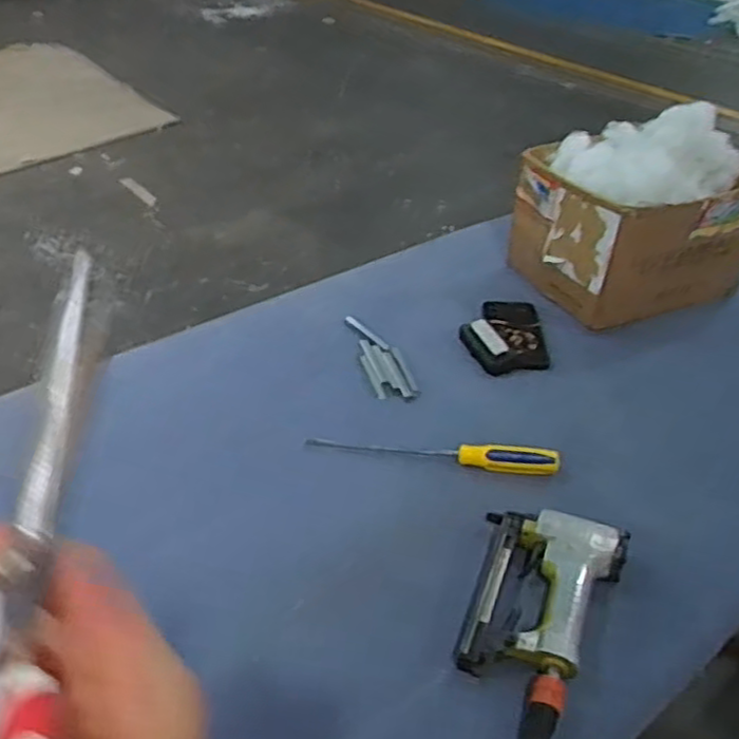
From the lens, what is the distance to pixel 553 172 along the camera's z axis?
1098 mm

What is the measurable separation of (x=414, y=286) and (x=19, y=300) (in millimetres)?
1711

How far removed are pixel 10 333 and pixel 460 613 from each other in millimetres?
2077

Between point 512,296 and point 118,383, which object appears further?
point 512,296

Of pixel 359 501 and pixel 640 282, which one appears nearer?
pixel 359 501

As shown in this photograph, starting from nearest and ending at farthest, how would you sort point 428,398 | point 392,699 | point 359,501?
point 392,699 < point 359,501 < point 428,398

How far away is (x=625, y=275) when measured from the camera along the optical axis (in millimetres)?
1028

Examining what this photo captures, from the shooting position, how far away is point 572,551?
0.736m

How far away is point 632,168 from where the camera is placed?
1.028 meters

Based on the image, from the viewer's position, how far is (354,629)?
2.228 feet

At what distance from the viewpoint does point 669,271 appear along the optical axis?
108.9 centimetres

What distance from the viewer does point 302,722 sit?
637 millimetres

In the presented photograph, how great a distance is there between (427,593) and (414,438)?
229mm

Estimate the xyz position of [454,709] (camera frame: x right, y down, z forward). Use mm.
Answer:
(68, 273, 604)

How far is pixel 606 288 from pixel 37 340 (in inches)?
74.61

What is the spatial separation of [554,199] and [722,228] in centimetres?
23.4

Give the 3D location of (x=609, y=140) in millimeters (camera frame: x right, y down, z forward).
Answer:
(355, -338, 1113)

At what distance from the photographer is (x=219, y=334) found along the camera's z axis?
3.375 feet

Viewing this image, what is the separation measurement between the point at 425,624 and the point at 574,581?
0.149 metres

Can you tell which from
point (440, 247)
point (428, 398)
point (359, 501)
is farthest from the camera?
point (440, 247)

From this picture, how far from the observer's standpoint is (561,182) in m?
1.095

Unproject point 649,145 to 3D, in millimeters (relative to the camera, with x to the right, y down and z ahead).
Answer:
(390, -312, 1048)

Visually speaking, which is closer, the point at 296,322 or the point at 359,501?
the point at 359,501
